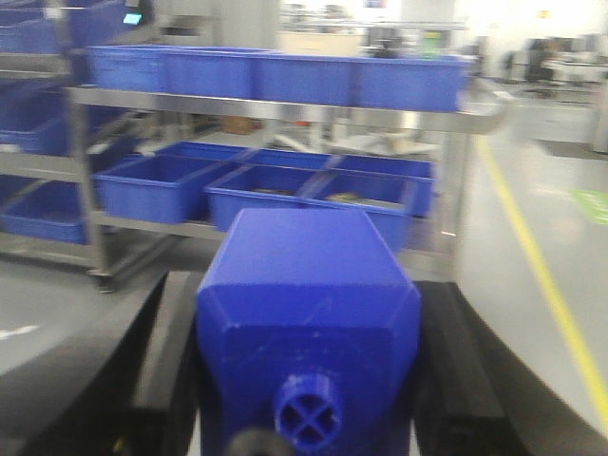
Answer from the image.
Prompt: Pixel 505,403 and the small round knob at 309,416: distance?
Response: About 3.3 cm.

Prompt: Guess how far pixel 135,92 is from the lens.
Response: About 177.3 cm.

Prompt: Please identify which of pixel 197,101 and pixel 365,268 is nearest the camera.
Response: Pixel 365,268.

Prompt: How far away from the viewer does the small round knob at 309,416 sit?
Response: About 8.3 cm.

